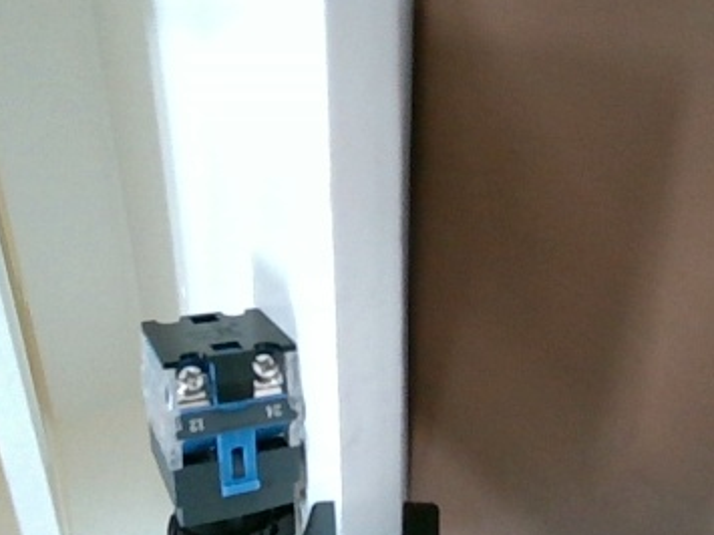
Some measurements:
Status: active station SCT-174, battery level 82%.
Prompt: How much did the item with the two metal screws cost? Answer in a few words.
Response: Can't tell from the photo.

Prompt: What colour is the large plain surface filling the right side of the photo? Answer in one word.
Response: Brown

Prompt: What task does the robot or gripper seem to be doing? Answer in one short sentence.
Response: It seems to be picking up or placing an item in or near a white container.

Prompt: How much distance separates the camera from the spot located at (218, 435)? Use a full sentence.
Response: The distance between the lens and the spot located at (218, 435) is 19.7 centimeters.

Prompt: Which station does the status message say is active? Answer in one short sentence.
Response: The active station is SCT-174.

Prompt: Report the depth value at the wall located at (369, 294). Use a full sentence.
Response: The z-distance from the camera to the wall located at (369, 294) is 12.6 centimeters.

